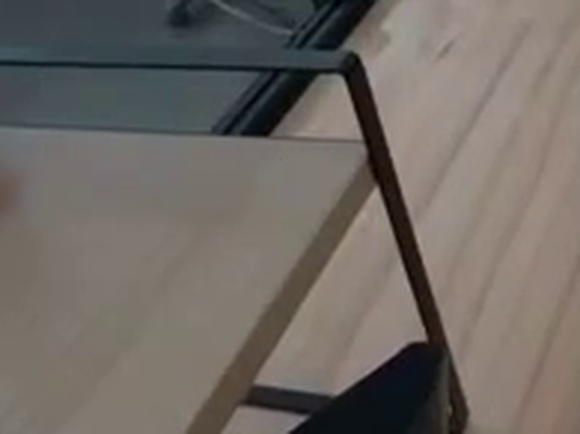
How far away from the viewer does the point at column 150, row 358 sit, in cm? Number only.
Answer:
27
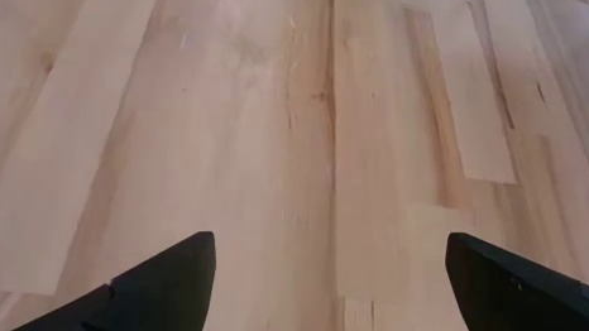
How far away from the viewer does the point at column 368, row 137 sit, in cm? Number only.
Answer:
28
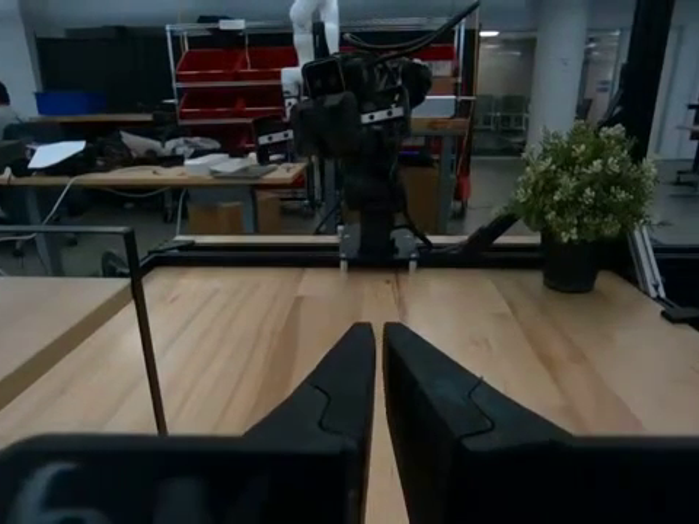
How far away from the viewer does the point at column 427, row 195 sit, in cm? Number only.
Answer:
285
